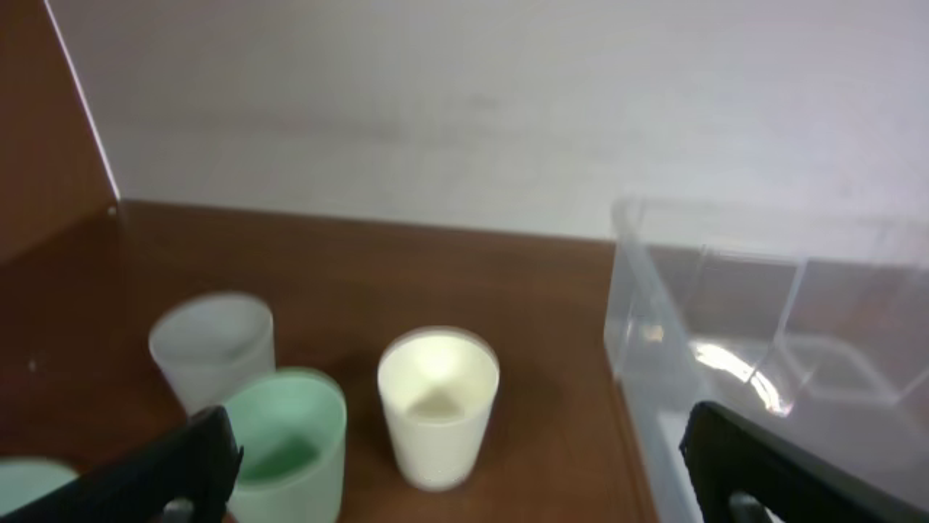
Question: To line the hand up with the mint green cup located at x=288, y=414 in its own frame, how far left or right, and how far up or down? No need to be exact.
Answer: Left: 11 cm, down: 15 cm.

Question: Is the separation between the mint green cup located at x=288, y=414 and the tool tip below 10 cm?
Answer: no

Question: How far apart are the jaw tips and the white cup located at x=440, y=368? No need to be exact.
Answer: Approximately 25 cm.

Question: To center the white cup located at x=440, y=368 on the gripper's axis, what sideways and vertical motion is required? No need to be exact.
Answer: Left: 2 cm, down: 15 cm.

